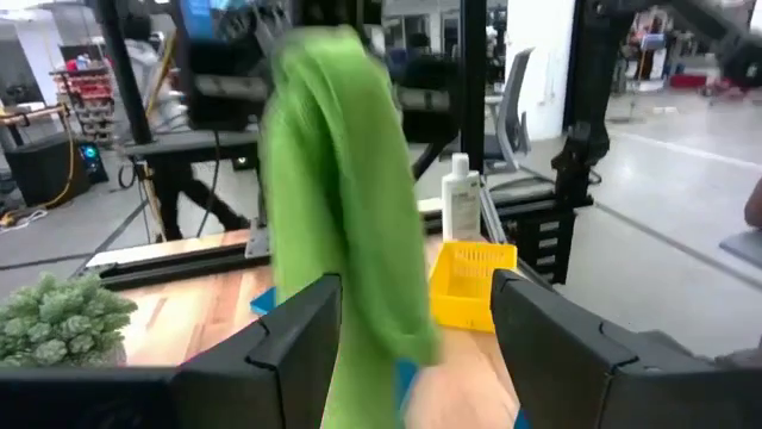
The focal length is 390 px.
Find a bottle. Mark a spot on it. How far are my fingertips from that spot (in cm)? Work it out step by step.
Where the fingertips would meet: at (420, 285), depth: about 11.0 cm
Bottle: at (461, 213), depth: about 64.5 cm
Forward = object depth - fingertip depth = 64.5 - 11.0 = 53.5 cm
Right of the fingertips: about 11.8 cm
Down from the fingertips: about -2.7 cm
Distance = sqrt(forward^2 + right^2 + down^2) = sqrt(53.5^2 + 11.8^2 + (-2.7)^2) = 54.9 cm
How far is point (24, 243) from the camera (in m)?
3.12
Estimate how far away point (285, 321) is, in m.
0.07
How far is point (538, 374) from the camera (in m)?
0.08
